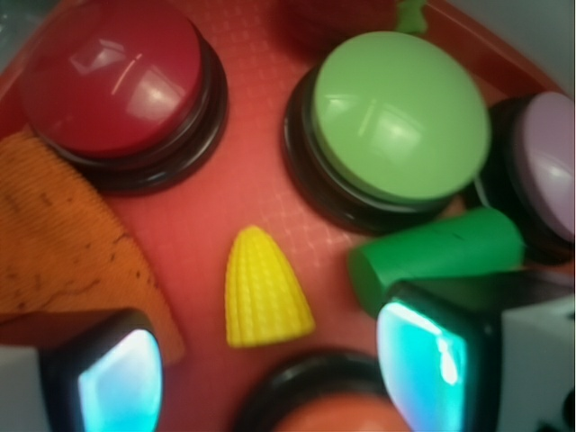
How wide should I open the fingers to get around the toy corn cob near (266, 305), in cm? About 2.5 cm.
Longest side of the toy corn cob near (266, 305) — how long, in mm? About 42 mm.
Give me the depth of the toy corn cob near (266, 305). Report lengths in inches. About 3.8 in.
